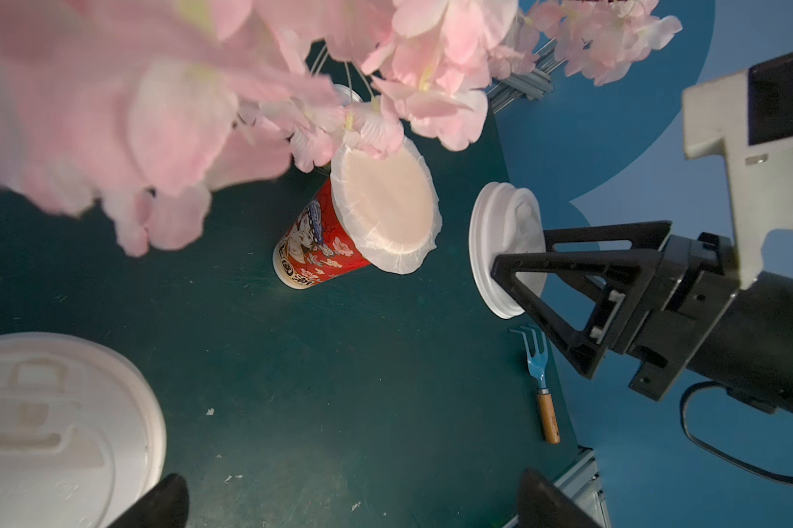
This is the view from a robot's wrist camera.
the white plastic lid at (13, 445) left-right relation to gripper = left
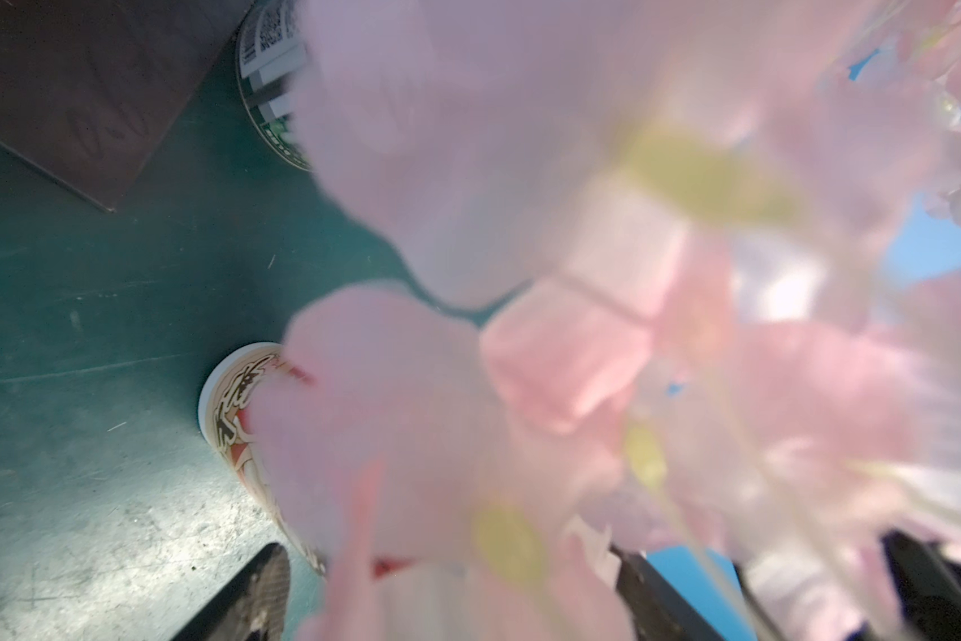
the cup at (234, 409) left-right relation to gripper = left
